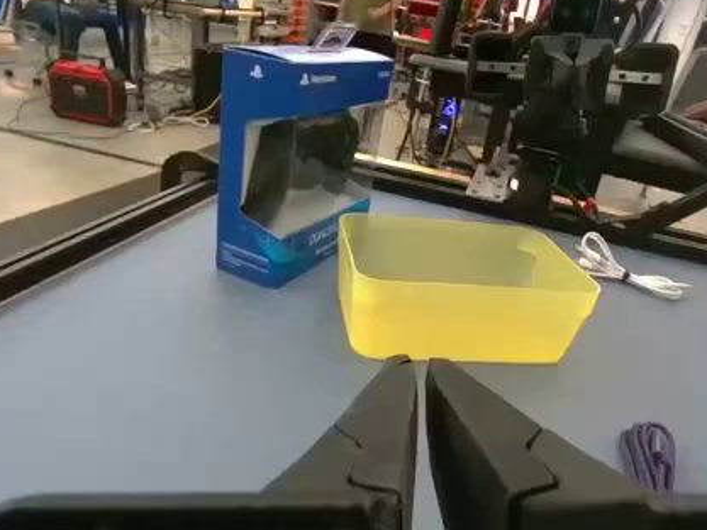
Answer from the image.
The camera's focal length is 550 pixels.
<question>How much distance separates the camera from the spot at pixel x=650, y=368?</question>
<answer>49.0 cm</answer>
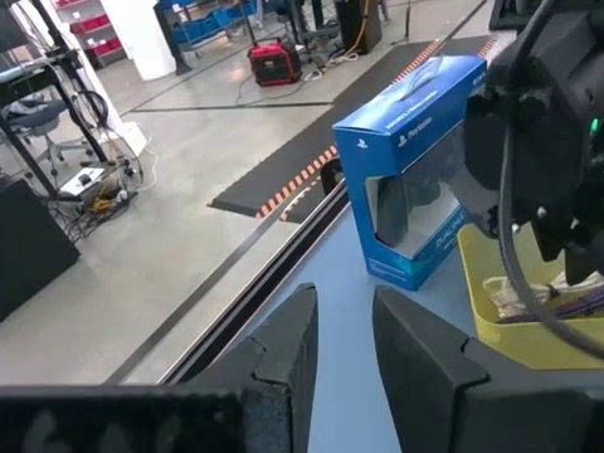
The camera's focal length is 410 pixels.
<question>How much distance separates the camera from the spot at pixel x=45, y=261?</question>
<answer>264.7 cm</answer>
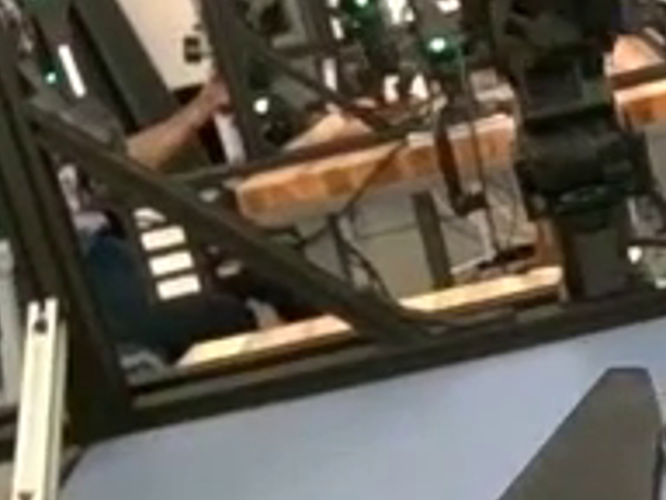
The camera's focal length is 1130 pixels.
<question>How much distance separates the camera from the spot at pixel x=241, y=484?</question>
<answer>68.5 cm</answer>
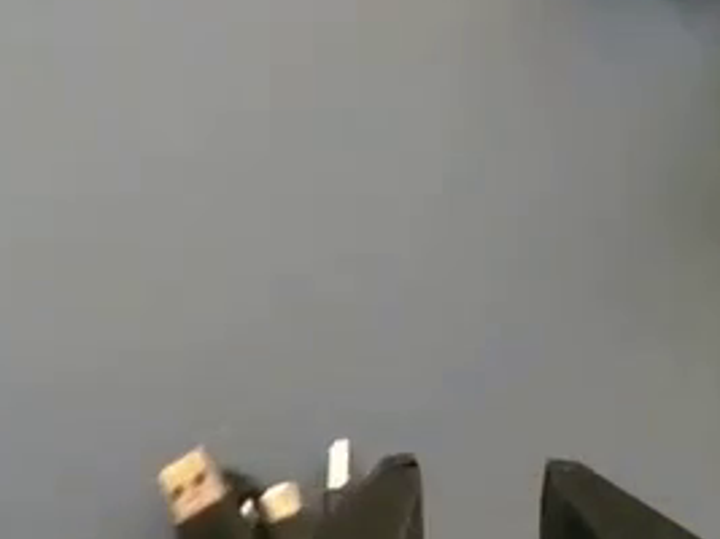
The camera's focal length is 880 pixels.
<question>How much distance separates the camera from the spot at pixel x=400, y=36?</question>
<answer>31.3 cm</answer>
